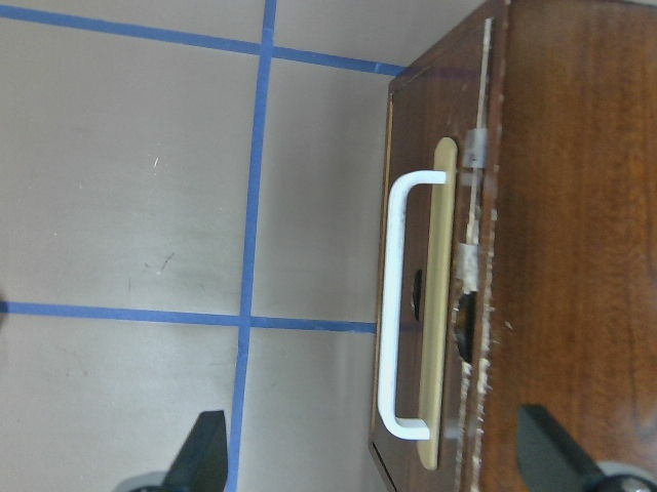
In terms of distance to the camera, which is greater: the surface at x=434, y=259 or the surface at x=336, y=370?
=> surface at x=336, y=370
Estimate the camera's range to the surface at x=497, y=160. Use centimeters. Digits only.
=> 24.0
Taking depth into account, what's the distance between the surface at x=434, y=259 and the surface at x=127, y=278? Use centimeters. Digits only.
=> 27.1
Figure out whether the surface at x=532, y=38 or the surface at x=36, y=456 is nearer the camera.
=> surface at x=532, y=38
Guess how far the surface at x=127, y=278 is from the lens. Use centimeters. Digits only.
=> 41.8
